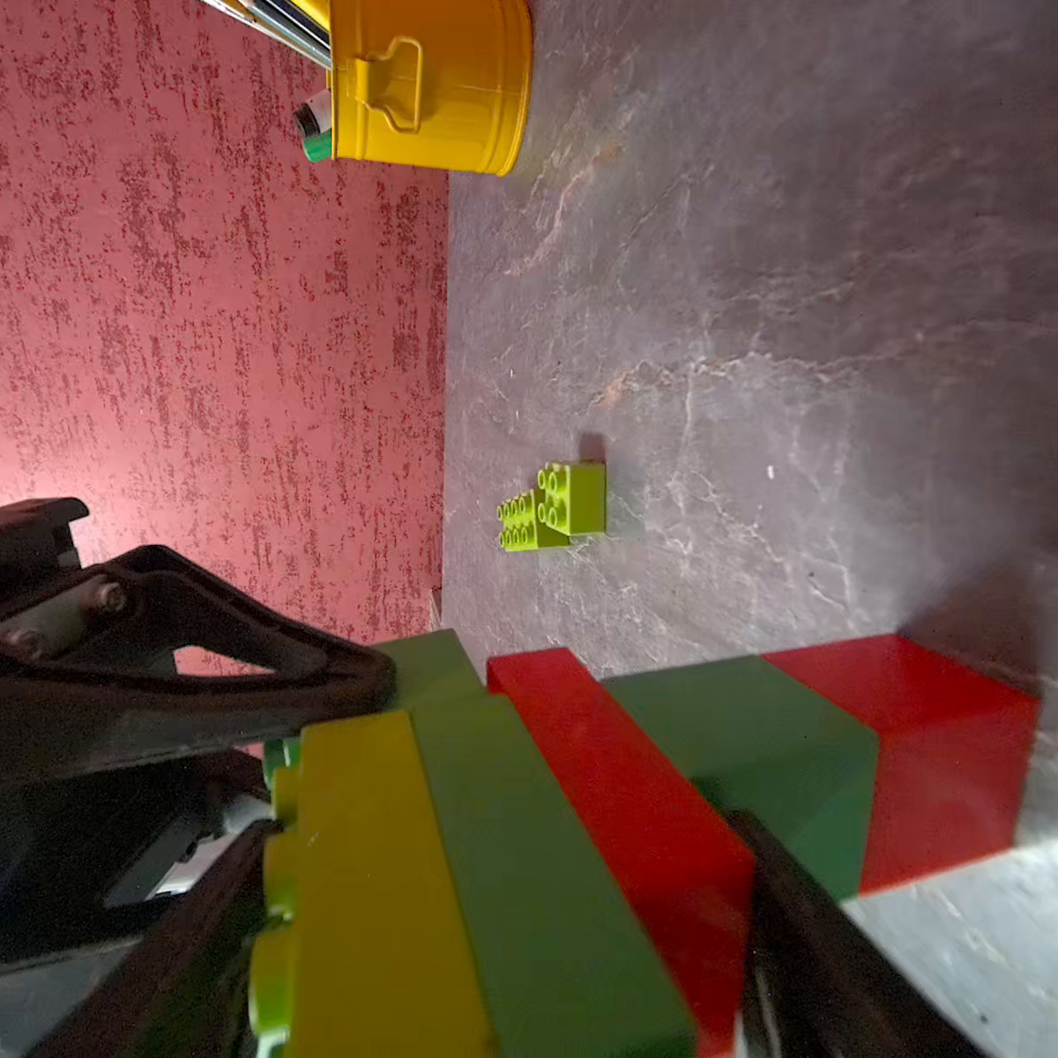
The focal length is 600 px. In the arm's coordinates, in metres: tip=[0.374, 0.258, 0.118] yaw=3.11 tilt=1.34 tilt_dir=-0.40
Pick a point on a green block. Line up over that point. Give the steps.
Green block: at (573, 824)
Spot straight below the gripper: (980, 776)
Gap right in the picture ≈ 0.016 m (measured parallel to the ground, though from here the point appears left of the landing spot)
Gap up in the picture ≈ 0.014 m (measured parallel to the ground, though from here the point appears below the landing spot)
Picture right, in the arm's axes = (cos(yaw), sin(yaw)) = (cos(3.11), sin(3.11)) = (-1.000, 0.032)
Picture up, in the arm's axes = (-sin(yaw), cos(yaw)) = (-0.032, -1.000)
Move = gap right × picture right + gap up × picture up = 0.016 × (-1.000, 0.032) + 0.014 × (-0.032, -1.000) = (-0.016, -0.013) m
New position = tip + move = (0.374, 0.258) + (-0.016, -0.013) = (0.358, 0.245) m
Distance to move = √((-0.016)² + (-0.013)²) = 0.021 m
Lined up to begin with (within 0.02 m)? 0.021 ≥ 0.02, so no
